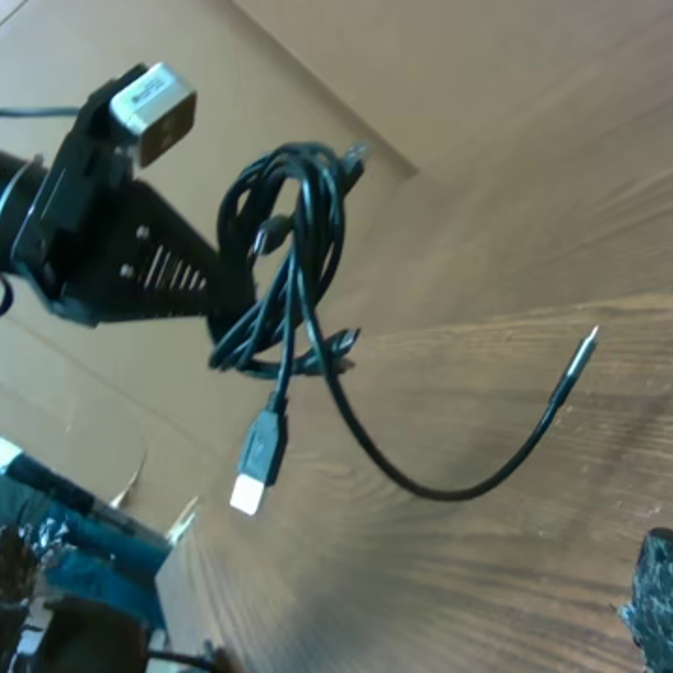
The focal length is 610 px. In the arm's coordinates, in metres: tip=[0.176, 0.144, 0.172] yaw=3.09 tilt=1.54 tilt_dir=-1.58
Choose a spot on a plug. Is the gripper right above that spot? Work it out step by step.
Plug: pixel (262, 451)
Spot straight below the gripper: below the image
Offset right in the image ~ -0.078 m
Offset up in the image ~ 0.120 m
Image right, in the arm's axes = (cos(yaw), sin(yaw)) = (cos(3.09), sin(3.09)) = (-0.999, 0.052)
Image up, in the arm's axes = (-sin(yaw), cos(yaw)) = (-0.052, -0.999)
Move = offset right * image right + offset up * image up = -0.078 * (-0.999, 0.052) + 0.120 * (-0.052, -0.999) = (0.072, -0.124) m
Goal = tip + move = (0.176, 0.144) + (0.072, -0.124) = (0.248, 0.020) m
Distance to move = sqrt(0.072**2 + (-0.124)**2) = 0.143 m
Lined up (within 0.02 m)? 0.143 >= 0.02, so no
